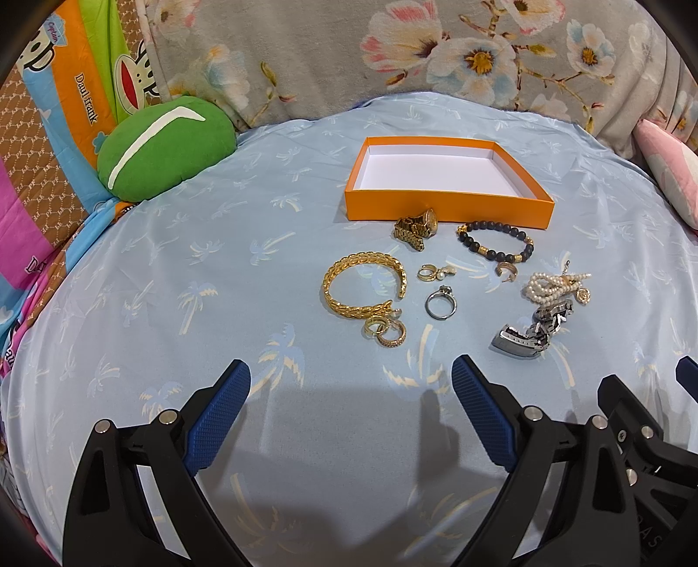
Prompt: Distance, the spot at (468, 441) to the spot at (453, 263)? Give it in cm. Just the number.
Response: 13.2

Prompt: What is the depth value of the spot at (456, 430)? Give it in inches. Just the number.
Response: 4.4

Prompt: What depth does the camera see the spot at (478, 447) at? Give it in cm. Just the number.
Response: 10.2

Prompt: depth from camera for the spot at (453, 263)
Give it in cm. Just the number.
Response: 19.6

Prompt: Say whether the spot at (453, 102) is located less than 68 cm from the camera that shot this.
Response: yes

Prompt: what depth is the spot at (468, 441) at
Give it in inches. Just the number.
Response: 4.1

